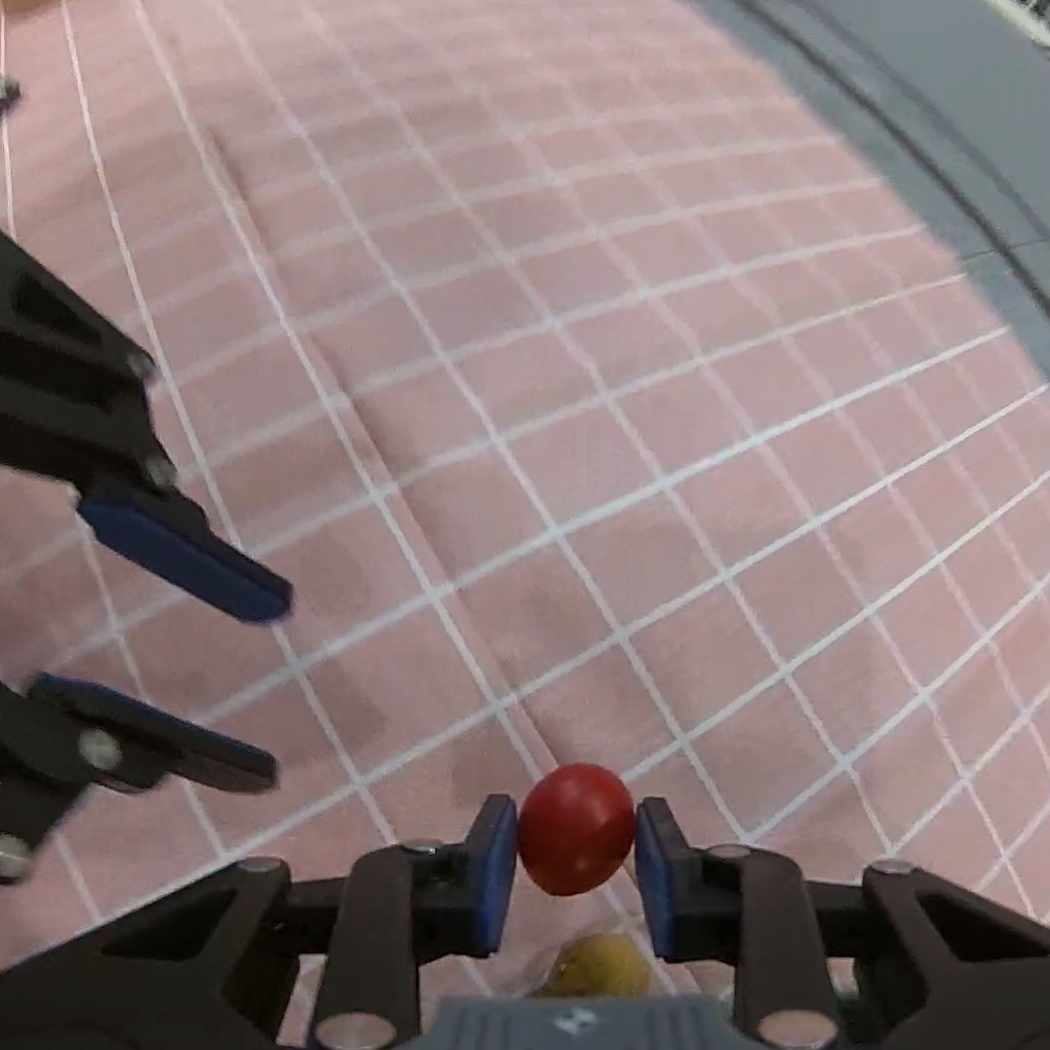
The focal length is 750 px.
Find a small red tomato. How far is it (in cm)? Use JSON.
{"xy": [576, 823], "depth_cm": 14.4}
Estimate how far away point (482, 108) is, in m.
0.30
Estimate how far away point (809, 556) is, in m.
0.27
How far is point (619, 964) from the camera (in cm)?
19.2
